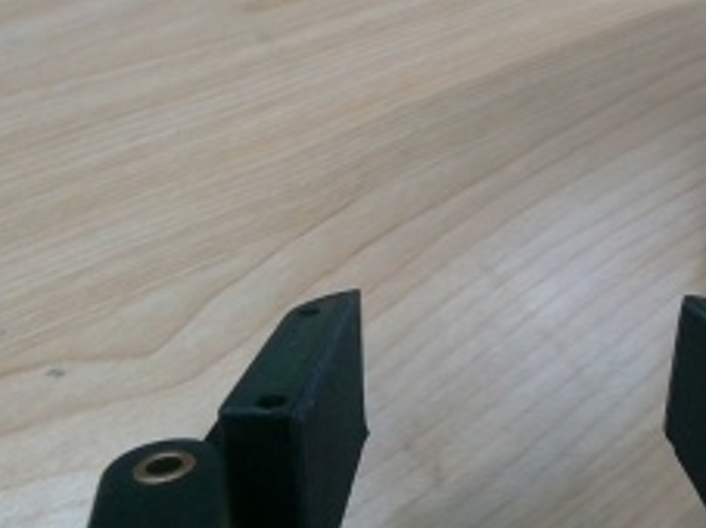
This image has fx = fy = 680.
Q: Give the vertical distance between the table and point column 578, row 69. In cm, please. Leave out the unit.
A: 0.0
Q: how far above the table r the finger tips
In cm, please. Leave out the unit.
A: 2.6
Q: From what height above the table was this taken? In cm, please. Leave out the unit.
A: 12.5
